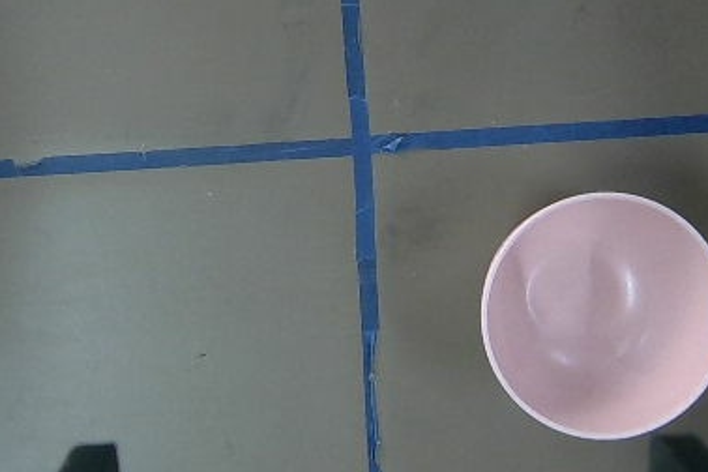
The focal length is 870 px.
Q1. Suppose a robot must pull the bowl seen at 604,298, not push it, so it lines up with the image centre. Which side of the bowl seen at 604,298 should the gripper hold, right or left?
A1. left

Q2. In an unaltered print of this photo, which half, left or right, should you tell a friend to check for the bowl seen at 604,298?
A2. right

